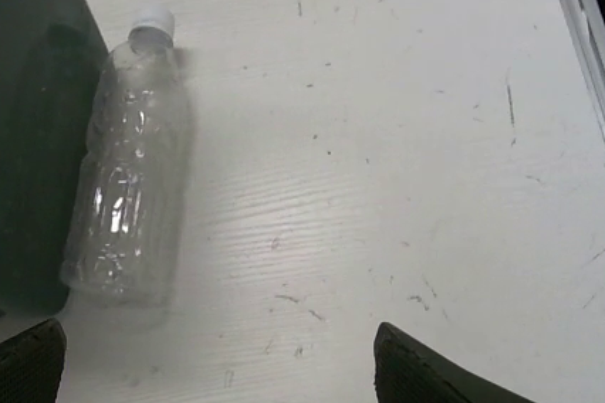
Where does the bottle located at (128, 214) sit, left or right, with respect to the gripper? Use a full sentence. In this image, the bottle located at (128, 214) sits on the gripper's left.
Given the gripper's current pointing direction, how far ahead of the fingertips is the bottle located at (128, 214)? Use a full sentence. Projected onto the approach axis, the distance from the fingertips to the bottle located at (128, 214) comes to 163 mm.
